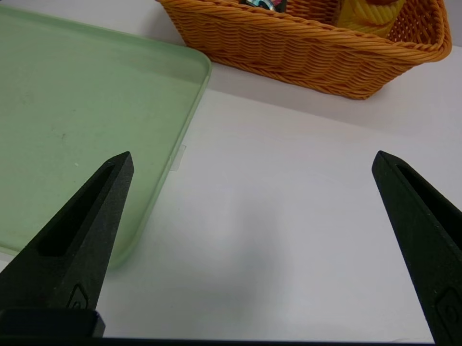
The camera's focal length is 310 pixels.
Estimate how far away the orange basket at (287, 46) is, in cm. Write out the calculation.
Actual size ≈ 24.7 cm
Edges: (197, 49), (450, 49)
Size in pixels = 450 − 197 = 253 px
Distance from the camera = focal length × actual size / size in pixels = 310 × 24.7 / 253 = 30.3 cm
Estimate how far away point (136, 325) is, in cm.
20.8
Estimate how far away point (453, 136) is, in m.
0.337
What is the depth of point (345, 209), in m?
0.273
